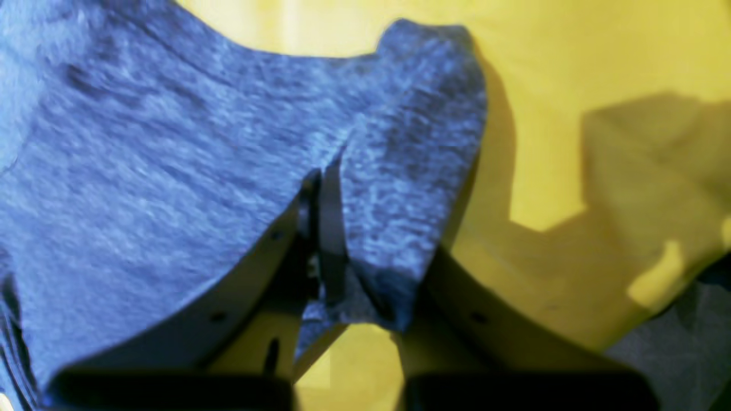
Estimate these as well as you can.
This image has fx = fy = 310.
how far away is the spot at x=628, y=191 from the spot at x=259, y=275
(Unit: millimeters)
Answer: Around 147 millimeters.
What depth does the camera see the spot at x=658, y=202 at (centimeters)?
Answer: I'd say 12.7 centimeters.
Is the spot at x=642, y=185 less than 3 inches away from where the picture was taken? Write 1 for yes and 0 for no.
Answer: 0
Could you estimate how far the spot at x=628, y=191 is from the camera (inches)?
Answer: 5.1 inches, roughly.
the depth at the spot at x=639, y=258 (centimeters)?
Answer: It's roughly 13.2 centimeters from the lens.
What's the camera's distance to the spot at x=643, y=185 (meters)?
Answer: Maybe 0.127 meters.
